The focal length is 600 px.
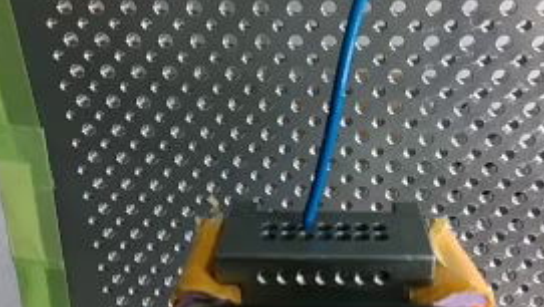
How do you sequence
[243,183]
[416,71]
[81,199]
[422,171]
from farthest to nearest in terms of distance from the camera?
[81,199]
[243,183]
[422,171]
[416,71]

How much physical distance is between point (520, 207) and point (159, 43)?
0.250 meters

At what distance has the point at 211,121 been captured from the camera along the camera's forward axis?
0.391 m

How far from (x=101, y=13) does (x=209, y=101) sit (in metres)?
0.082

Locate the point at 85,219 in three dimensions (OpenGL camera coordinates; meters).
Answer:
(-0.132, -0.047, -0.441)

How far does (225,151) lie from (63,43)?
12.0cm

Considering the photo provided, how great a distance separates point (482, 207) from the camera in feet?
1.257

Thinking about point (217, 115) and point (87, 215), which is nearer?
point (217, 115)

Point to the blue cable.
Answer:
[346,67]

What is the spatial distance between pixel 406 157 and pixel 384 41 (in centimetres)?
7.7

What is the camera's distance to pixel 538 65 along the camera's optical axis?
339 millimetres

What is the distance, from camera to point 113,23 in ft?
1.229

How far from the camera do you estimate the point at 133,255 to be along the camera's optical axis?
0.447 m

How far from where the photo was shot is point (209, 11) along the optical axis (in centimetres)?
36.0

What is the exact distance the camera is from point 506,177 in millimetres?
371

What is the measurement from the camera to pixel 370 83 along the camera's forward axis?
361mm

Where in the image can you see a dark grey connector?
(324,239)

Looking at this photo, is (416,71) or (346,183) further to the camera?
(346,183)

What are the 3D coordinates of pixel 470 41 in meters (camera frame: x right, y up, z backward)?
(0.114, 0.065, -0.340)
